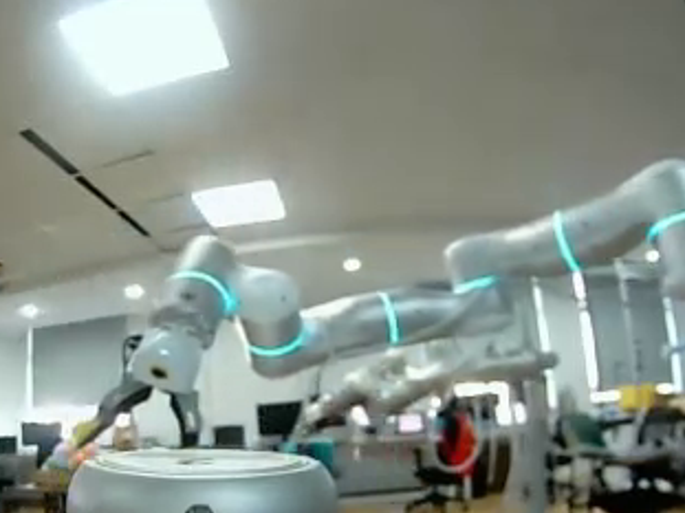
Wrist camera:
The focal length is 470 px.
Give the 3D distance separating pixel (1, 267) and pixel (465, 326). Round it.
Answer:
They're about 4.4 m apart.
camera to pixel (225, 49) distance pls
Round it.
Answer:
2.0 m from the camera.
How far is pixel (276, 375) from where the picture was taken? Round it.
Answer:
Maybe 0.7 m.
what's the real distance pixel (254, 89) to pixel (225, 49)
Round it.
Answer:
Best guess: 0.3 m.
